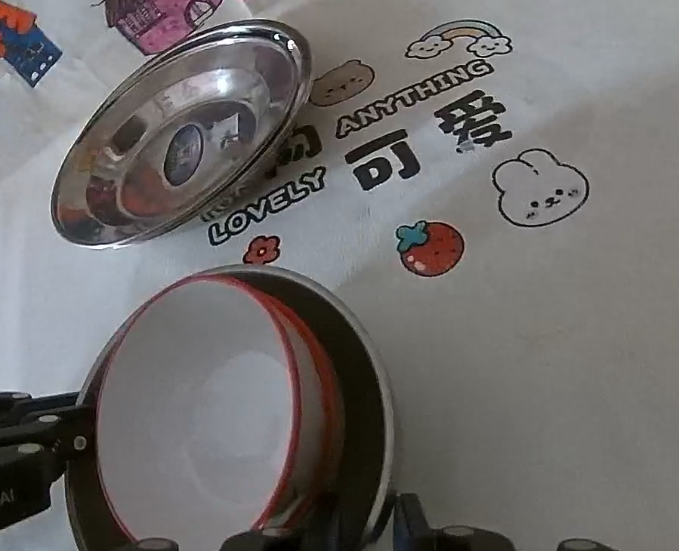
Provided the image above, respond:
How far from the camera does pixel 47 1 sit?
1.087 ft

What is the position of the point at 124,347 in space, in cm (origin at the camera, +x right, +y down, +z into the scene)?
(-7.2, 2.2, 17.5)

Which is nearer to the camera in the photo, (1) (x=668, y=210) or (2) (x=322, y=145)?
(1) (x=668, y=210)

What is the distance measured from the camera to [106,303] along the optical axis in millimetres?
298

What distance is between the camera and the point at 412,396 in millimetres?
209

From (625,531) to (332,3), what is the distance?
14.32 inches

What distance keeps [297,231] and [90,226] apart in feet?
0.392

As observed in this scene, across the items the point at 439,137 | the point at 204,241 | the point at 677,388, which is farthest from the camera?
the point at 204,241

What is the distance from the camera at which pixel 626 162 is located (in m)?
0.224

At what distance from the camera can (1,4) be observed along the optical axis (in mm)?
315

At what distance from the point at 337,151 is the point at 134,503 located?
19.8 cm

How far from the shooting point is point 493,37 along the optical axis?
0.294 m

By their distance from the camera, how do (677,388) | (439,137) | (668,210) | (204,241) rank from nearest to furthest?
1. (677,388)
2. (668,210)
3. (439,137)
4. (204,241)

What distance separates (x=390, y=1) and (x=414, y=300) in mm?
227

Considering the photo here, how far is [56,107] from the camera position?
0.400 m

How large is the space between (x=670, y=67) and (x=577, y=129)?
73 millimetres

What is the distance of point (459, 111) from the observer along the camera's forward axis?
271 mm

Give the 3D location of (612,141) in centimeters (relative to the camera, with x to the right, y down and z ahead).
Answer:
(12.4, -6.6, 23.2)

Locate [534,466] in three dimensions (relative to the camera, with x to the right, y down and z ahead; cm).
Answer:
(6.8, 6.5, 17.9)

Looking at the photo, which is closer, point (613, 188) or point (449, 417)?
point (449, 417)

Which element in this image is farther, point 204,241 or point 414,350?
point 204,241

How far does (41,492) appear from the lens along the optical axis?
0.143m

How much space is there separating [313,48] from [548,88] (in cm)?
15.5
